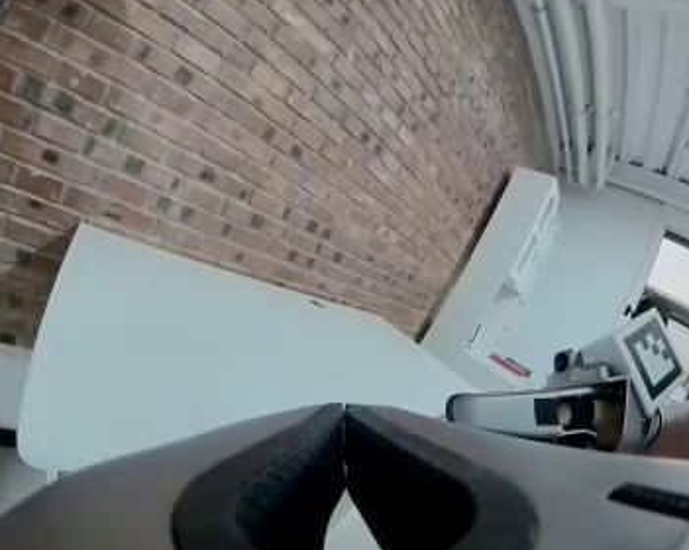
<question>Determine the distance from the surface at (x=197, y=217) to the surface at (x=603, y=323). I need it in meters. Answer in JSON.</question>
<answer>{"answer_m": 3.06}</answer>
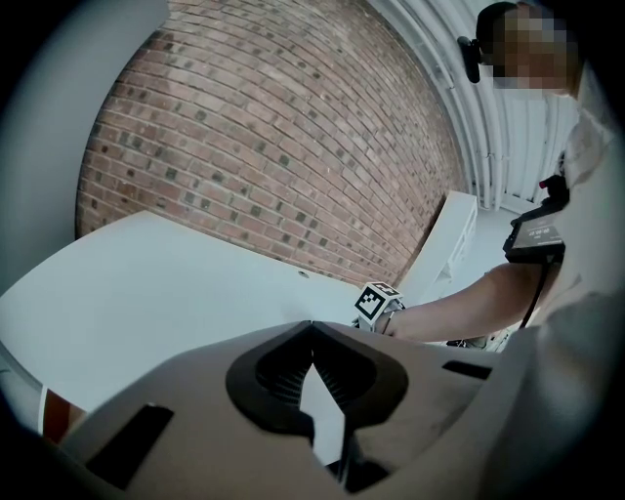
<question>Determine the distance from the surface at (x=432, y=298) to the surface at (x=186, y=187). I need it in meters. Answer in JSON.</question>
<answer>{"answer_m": 2.30}</answer>
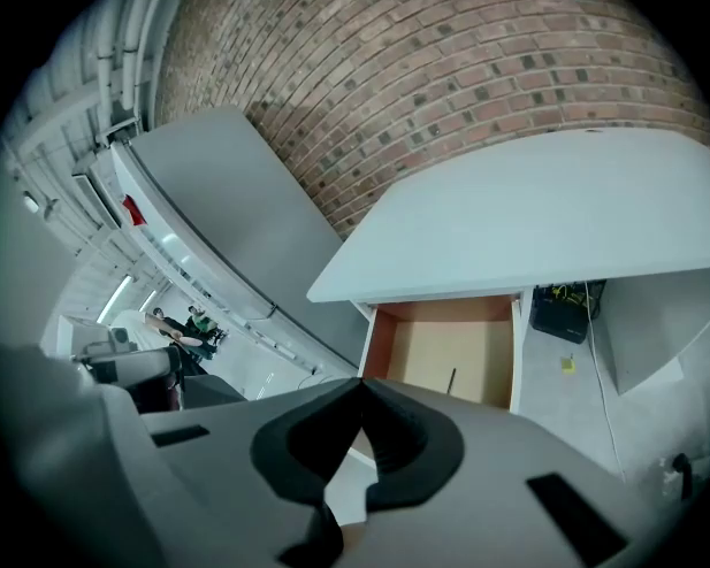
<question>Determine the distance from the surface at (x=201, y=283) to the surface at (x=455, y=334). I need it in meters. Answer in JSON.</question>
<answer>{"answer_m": 1.02}</answer>
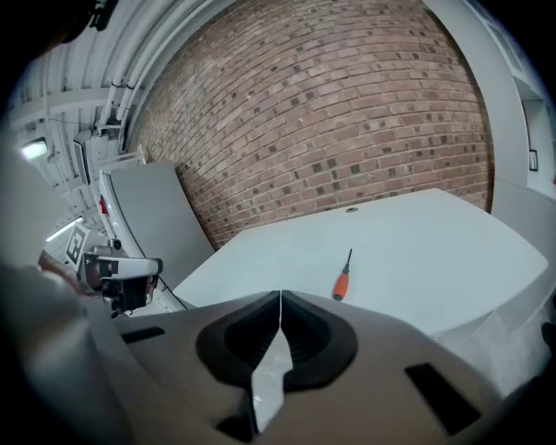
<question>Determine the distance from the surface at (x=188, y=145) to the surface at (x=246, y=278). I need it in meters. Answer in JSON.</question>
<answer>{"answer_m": 1.04}</answer>
